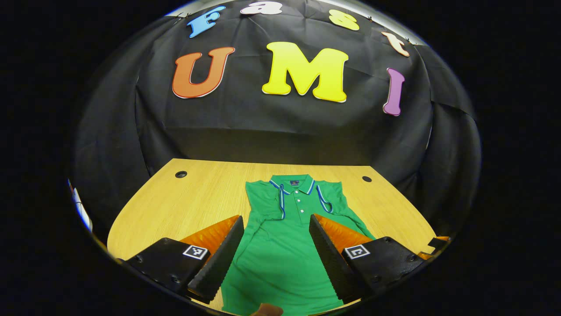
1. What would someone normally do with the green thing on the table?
It is a shirt, normally worn on the upper body.
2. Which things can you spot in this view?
A green shirt, a wooden table, a black cloth backdrop, colorful letters, and two gripper fingers with square markers.
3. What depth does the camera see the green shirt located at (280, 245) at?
~26.6cm
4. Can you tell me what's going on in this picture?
A green collared shirt is laid out on a light wooden table between two gripper fingers, with colorful letters on a black cloth behind it.
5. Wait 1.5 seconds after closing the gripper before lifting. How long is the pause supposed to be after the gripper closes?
1.5 seconds
